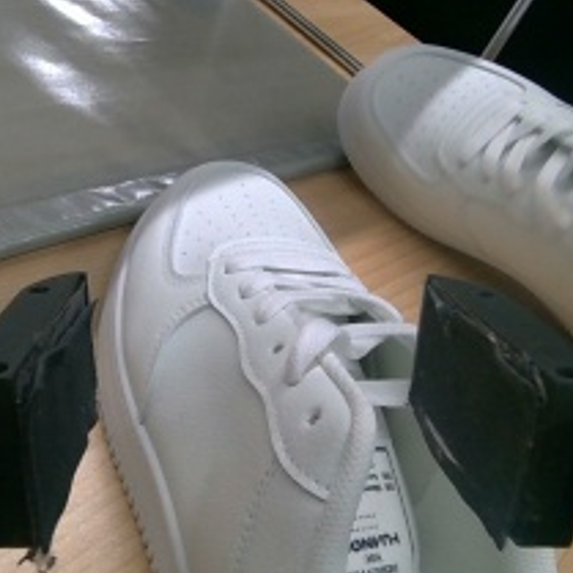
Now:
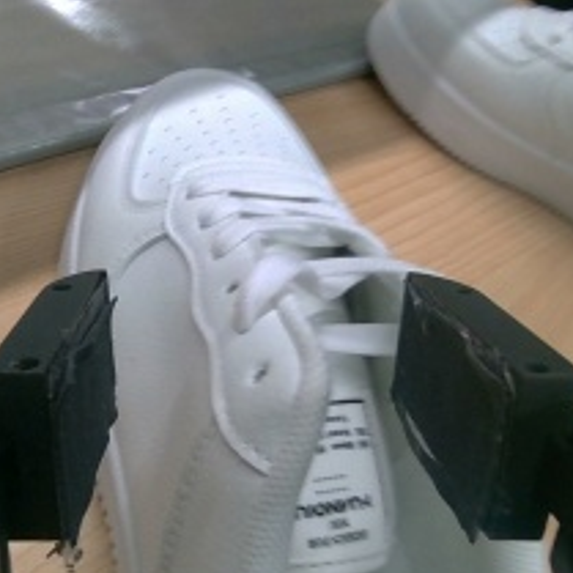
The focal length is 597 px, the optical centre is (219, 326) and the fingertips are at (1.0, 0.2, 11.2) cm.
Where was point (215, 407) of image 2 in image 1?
[275, 447]
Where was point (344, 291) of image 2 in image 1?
[366, 353]
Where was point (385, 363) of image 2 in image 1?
[400, 414]
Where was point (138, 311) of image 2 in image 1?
[186, 371]
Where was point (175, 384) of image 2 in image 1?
[232, 433]
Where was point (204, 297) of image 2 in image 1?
[251, 357]
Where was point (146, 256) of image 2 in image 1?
[191, 323]
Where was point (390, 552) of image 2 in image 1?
out of view
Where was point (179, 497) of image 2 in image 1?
[244, 529]
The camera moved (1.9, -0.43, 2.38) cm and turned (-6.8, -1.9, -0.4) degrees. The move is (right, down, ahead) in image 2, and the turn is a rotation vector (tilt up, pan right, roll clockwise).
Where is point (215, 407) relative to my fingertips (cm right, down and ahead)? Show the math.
In image 1: (275, 447)
Lens distortion: small
With the camera's turn undone = (275, 447) rotated by (6.8, 1.9, 0.4) degrees = (293, 375)
Shift in x = 293 - 215 = 78 px
Pixels from centre = 293 - 219 = 74 px
Depth = (focal length * move right - pixels from centre * move ahead) / shift = (597 * 1.9 - 74 * 2.38) / 78 = (1134.3 - 176.12) / 78 = 958.18 / 78 = 12.3 cm
Right of the camera = (x - centre x) * depth / focal length = (215 - 219) * 12.3 / 597 = -0.1 cm
Down from the camera = (y - centre y) * depth / focal length = (407 - 326) * 12.3 / 597 = 1.7 cm
From the fingertips = (right, down, depth) - fingertips = (-0.1, 1.7, 12.3) - (1.0, 0.2, 11.2) = (-1.1, 1.5, 1.1) cm
Between the fingers? maybe
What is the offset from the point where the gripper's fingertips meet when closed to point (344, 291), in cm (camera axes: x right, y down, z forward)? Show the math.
In image 1: (366, 353)
Lens distortion: small
With the camera's turn undone = (366, 353) rotated by (6.8, 1.9, 0.4) degrees = (388, 283)
Shift in x = 388 - 344 = 44 px
Pixels from centre = 388 - 219 = 169 px
Depth = (focal length * move right - pixels from centre * move ahead) / shift = (597 * 1.9 - 169 * 2.38) / 44 = (1134.3 - 402.22) / 44 = 732.08 / 44 = 16.6 cm
Right of the camera = (x - centre x) * depth / focal length = (344 - 219) * 16.6 / 597 = 3.5 cm
Down from the camera = (y - centre y) * depth / focal length = (291 - 326) * 16.6 / 597 = -1.0 cm
From the fingertips = (right, down, depth) - fingertips = (3.5, -1.0, 16.6) - (1.0, 0.2, 11.2) = (2.5, -1.2, 5.4) cm
Between the fingers? no
